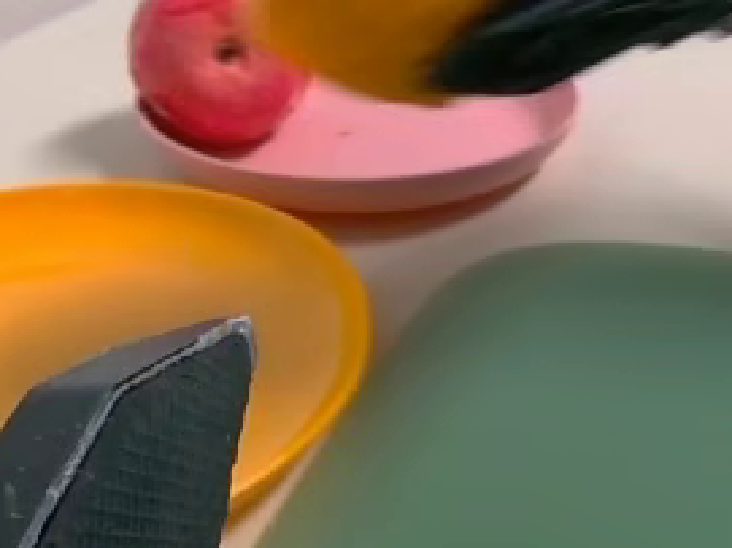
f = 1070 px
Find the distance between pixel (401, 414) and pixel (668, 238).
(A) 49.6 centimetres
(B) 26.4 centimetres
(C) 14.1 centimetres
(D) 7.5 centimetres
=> C
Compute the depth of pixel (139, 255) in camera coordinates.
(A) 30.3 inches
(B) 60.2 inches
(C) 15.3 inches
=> C
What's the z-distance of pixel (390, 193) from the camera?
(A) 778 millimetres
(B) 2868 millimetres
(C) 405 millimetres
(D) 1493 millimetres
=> C
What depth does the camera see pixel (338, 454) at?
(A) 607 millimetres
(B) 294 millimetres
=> B
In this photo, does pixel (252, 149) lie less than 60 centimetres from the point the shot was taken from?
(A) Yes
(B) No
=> A
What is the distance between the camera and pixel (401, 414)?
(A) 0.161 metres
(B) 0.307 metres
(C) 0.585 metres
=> B
